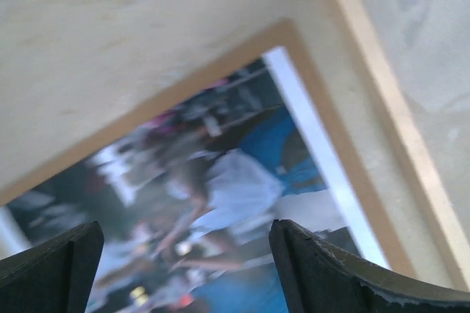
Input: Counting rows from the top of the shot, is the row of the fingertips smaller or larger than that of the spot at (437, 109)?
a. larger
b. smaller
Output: a
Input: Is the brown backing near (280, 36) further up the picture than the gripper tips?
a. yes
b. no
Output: a
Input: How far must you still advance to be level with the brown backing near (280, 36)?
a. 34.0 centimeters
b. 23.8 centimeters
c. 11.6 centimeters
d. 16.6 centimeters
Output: d
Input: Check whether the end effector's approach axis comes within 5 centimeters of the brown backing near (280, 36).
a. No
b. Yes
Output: a
